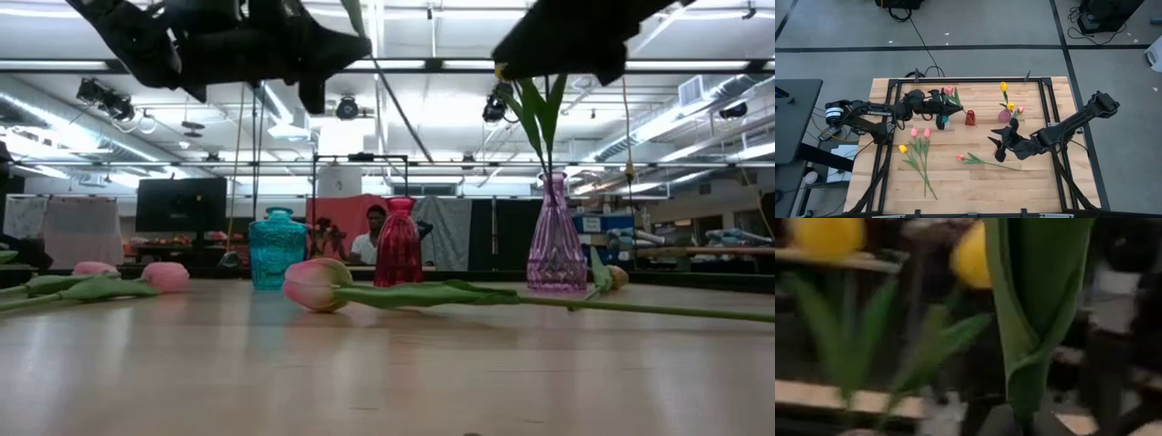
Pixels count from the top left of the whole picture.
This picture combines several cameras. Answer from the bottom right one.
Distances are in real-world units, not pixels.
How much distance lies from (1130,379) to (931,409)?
44.7 centimetres

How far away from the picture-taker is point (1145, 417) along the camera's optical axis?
0.335 metres

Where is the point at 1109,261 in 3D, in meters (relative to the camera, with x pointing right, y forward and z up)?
(0.119, 0.399, 0.055)

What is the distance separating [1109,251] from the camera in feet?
1.307

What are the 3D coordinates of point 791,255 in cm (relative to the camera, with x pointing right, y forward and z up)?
(-93.7, 258.7, 37.6)

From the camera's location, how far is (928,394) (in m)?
0.752

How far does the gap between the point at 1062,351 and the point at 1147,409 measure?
71mm

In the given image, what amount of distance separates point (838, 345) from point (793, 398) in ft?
1.450

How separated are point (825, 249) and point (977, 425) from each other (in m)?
0.405

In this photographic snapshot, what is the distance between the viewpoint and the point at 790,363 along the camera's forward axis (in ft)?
9.613

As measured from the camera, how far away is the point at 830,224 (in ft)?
0.866

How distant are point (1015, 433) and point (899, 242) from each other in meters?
2.853

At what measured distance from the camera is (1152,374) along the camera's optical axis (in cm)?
30.0

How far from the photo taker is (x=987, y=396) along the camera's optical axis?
0.599m

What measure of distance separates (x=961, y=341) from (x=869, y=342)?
2.34 inches

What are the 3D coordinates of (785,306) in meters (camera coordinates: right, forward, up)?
(-1.217, 3.236, 0.129)

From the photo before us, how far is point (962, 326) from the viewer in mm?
316

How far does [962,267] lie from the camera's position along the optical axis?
0.297 m
